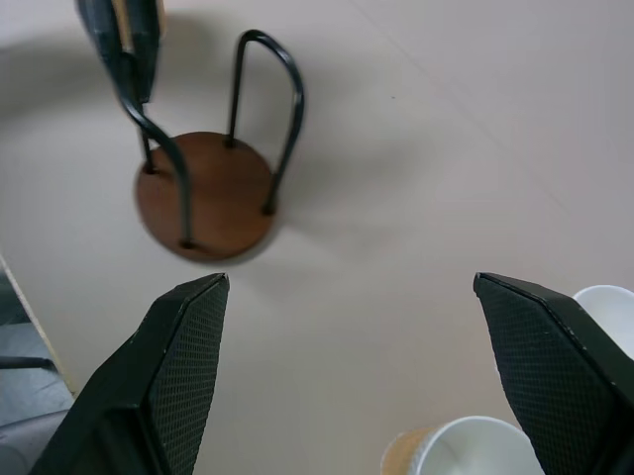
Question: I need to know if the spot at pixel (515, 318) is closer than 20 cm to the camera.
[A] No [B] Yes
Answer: B

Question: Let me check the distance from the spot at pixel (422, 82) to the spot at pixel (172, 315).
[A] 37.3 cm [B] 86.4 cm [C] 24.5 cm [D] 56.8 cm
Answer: A

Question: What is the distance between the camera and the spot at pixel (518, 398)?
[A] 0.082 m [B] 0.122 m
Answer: A

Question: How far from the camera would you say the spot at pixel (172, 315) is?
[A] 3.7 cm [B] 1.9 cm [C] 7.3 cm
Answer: C

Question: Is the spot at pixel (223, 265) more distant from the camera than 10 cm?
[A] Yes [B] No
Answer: A

